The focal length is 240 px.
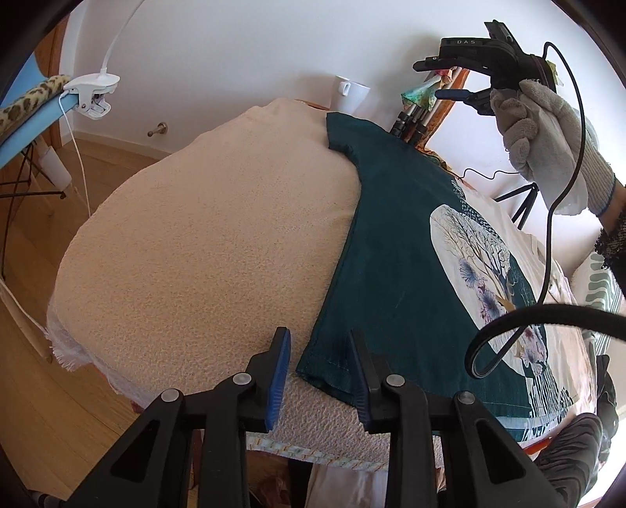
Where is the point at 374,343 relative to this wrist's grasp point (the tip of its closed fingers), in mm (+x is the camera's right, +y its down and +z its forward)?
(35, 9, 8)

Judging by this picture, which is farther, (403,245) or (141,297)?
(403,245)

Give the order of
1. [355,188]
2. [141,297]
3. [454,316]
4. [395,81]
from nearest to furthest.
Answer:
[141,297]
[454,316]
[355,188]
[395,81]

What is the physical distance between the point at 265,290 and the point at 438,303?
0.139 metres

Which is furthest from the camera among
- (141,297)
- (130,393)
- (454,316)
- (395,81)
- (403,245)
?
(395,81)

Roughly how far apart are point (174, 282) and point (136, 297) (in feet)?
0.084

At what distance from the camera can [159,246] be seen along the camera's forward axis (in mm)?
130

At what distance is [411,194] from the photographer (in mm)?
290

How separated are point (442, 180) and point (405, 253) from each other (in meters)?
0.305

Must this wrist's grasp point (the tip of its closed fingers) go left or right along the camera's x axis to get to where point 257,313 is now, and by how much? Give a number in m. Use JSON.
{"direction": "left", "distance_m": 0.032}

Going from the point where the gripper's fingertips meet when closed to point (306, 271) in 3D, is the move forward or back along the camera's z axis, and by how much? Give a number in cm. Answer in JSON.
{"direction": "forward", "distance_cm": 2.6}

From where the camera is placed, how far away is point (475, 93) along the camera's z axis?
194 mm

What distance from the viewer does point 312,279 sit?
15.5cm

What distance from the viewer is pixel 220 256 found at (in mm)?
142

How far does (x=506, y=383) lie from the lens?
0.506 feet

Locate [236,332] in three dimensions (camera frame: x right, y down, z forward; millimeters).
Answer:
(-41, 32, 118)

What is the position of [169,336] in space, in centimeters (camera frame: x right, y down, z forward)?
(-7.4, 3.4, 10.3)

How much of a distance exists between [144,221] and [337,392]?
0.545 feet

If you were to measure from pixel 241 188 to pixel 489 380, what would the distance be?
26.8cm

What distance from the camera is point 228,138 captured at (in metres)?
0.238

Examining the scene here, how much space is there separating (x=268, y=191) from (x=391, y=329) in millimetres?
147

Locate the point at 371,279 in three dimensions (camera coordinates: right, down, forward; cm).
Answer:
(4.0, 0.7, 17.0)

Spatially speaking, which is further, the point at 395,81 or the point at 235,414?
the point at 395,81

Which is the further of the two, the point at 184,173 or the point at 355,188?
the point at 355,188

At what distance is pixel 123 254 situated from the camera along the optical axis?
0.385 ft

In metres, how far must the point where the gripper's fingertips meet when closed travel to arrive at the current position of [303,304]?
0.019

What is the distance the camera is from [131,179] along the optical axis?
0.505 feet
